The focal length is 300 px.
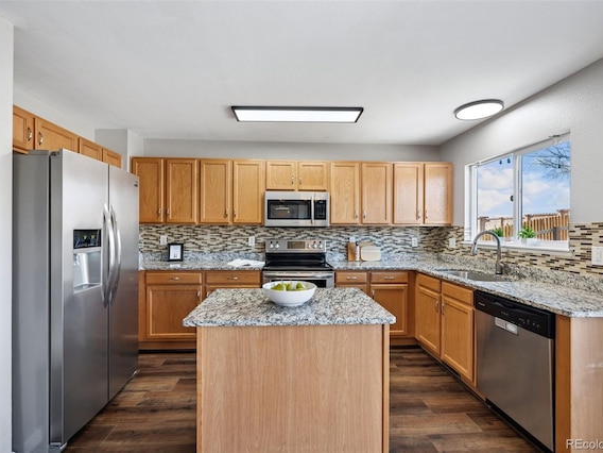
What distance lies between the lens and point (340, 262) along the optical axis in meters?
3.85

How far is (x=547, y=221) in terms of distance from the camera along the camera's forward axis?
2570 mm

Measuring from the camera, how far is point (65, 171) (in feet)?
5.82

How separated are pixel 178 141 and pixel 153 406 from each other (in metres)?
2.94

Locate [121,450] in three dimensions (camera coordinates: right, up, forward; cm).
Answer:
(-110, -136, 183)

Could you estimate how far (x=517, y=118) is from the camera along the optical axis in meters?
2.75

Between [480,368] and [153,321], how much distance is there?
309 centimetres

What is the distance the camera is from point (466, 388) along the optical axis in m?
2.56

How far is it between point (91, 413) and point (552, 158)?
3950 millimetres

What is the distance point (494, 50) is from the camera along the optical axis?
1.92 metres

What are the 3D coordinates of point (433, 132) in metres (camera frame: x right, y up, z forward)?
(1.54, 1.10, 3.59)

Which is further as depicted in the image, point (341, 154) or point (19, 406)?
point (341, 154)

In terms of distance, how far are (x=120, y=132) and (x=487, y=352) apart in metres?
4.15

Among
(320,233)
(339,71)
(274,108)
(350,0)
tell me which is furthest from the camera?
(320,233)

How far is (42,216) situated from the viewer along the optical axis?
5.68 ft

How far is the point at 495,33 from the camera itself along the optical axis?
176cm

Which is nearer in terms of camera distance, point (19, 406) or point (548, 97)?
point (19, 406)

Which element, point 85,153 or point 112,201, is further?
point 85,153

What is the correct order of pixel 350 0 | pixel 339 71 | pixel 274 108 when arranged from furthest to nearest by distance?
pixel 274 108 > pixel 339 71 > pixel 350 0

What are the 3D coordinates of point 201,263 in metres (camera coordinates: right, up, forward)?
(-1.19, -0.43, 3.56)

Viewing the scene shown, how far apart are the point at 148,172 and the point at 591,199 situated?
406cm

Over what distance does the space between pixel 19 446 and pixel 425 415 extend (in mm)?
2569

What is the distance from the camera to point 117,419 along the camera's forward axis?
211cm
